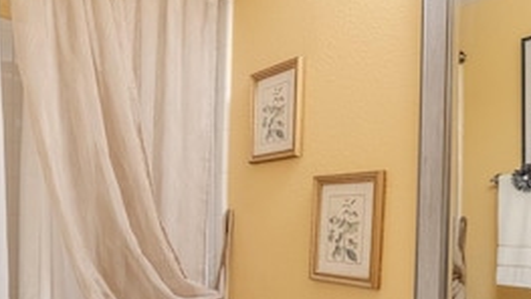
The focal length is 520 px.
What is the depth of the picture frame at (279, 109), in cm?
155.8
